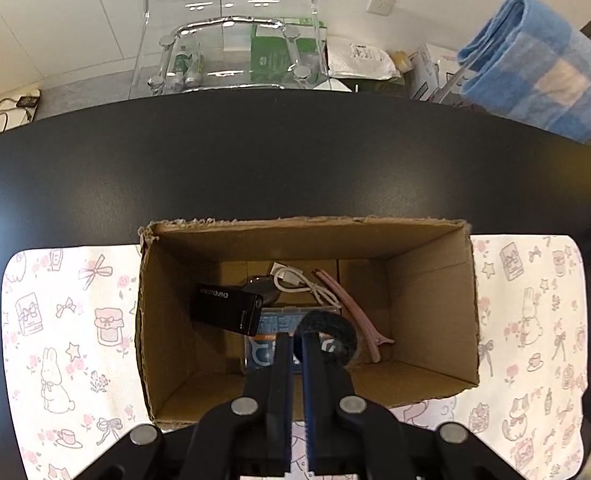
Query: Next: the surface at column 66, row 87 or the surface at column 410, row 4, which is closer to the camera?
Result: The surface at column 410, row 4.
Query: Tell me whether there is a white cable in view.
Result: Yes, there is.
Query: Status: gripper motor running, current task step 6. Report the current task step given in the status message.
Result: The current task step is 6.
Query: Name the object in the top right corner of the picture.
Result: It is a blue and white checked cloth.
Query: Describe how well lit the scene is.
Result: Well lit, with soft indoor light.
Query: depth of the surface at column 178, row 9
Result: 63.8 centimeters.
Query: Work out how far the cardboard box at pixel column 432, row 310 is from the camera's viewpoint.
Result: 21.6 centimeters.
